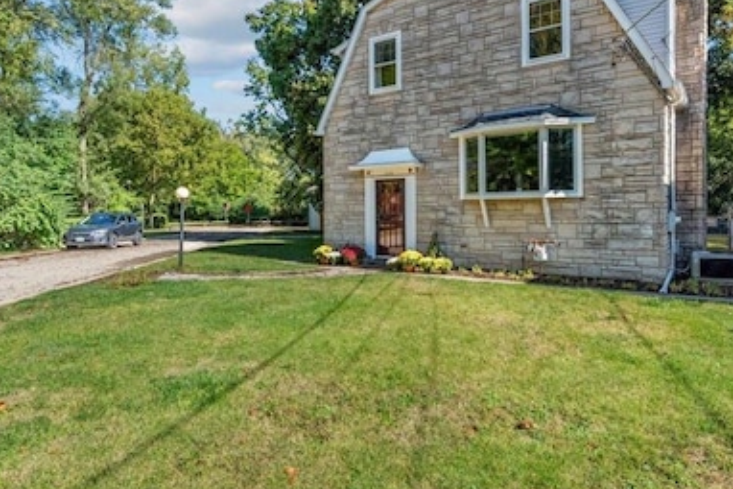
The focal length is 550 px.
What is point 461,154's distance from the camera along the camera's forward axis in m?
11.7

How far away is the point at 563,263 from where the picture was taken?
10780mm

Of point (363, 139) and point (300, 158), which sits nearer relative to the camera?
point (363, 139)

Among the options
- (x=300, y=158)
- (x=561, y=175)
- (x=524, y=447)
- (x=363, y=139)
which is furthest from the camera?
(x=300, y=158)

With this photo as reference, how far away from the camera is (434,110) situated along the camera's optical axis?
1250 centimetres

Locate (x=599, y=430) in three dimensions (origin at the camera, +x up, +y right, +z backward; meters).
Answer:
(-1.27, 1.61, -3.81)

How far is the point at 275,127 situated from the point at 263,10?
4.57 metres

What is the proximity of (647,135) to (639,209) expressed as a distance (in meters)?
1.35

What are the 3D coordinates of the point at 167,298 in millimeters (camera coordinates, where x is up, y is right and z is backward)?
(-860, -3257, -9113)

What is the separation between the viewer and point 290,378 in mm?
5059

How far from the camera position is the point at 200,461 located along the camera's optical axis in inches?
141

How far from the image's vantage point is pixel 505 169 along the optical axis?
11.2 meters

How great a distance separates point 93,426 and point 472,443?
9.14 feet

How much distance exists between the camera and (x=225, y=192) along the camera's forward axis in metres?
43.5

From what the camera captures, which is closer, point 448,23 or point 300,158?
point 448,23

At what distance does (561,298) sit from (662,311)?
1515 mm

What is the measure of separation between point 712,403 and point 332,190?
11.5 metres

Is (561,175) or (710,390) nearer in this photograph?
(710,390)

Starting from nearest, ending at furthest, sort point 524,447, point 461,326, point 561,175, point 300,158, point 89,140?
point 524,447 → point 461,326 → point 561,175 → point 300,158 → point 89,140

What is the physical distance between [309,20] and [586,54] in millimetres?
11953

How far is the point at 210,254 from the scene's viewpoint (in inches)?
660

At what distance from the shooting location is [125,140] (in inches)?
1248

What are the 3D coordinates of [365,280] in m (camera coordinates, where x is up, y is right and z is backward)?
(-0.68, -0.01, -10.56)
